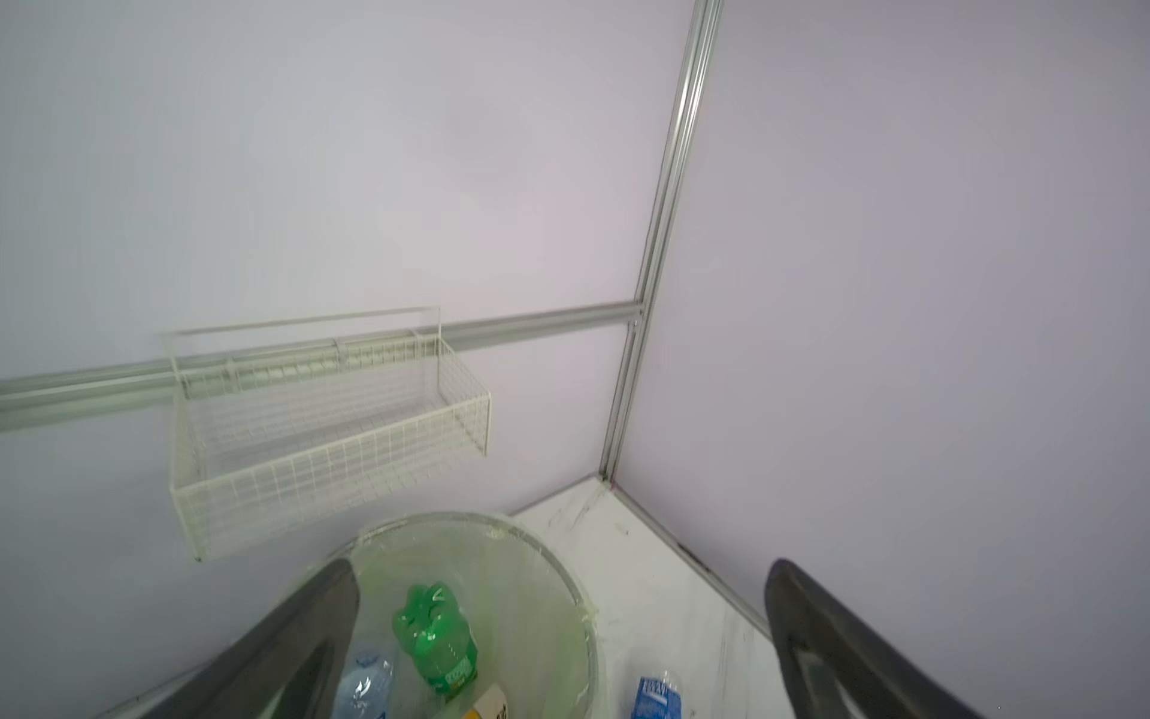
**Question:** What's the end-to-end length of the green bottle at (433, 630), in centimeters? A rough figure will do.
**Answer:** 11 cm

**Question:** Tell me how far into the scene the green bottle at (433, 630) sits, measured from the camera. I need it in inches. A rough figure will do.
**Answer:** 16 in

